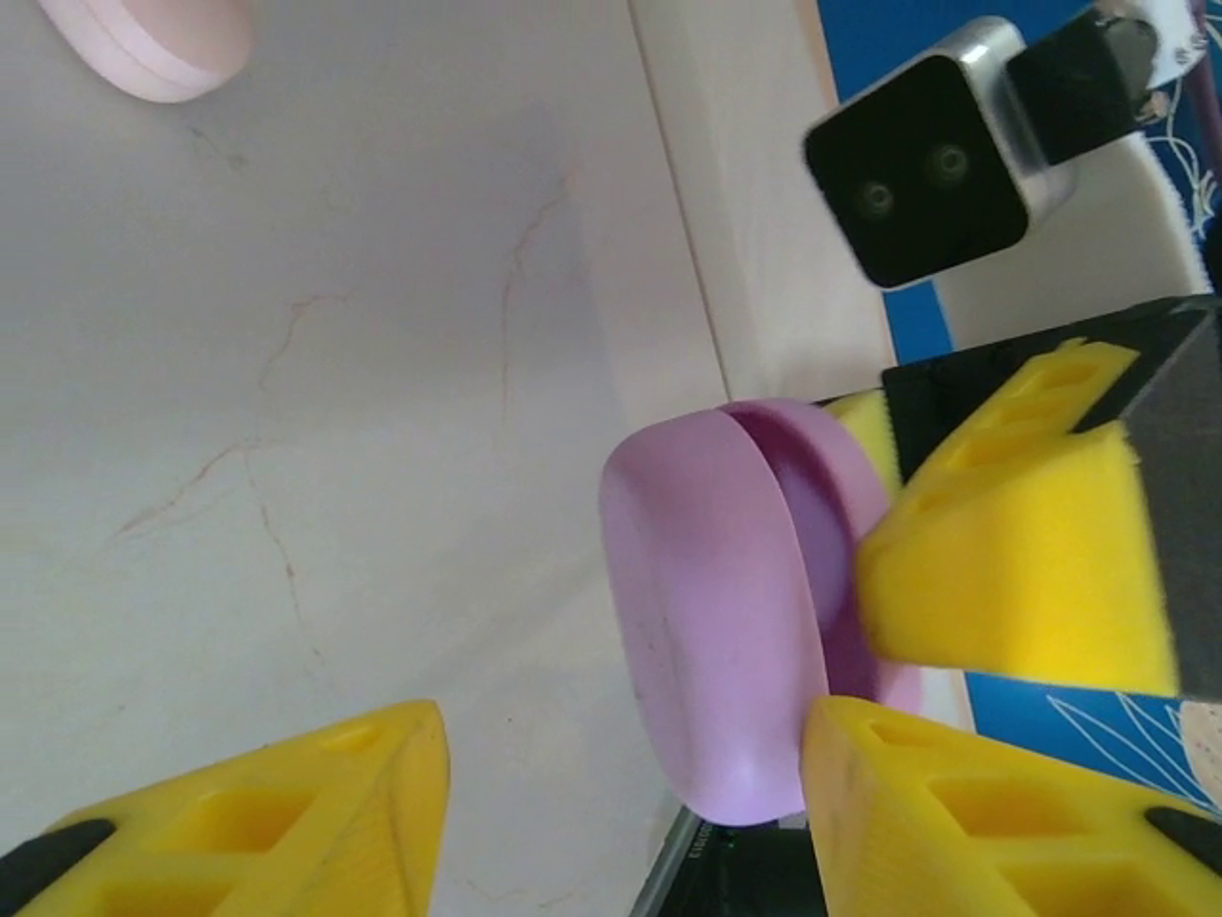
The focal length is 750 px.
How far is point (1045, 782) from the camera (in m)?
0.069
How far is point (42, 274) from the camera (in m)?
0.157
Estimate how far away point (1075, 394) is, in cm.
10.9
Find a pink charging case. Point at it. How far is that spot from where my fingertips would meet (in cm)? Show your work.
Where the fingertips would meet: pixel (624, 737), depth: about 9.4 cm
Pink charging case: pixel (739, 507), depth: about 9.7 cm
Ahead = object depth - fingertip depth = 9.7 - 9.4 = 0.3 cm
Right of the fingertips: about 1.5 cm
Down from the fingertips: about -2.8 cm
Distance = sqrt(ahead^2 + right^2 + down^2) = sqrt(0.3^2 + 1.5^2 + (-2.8)^2) = 3.2 cm
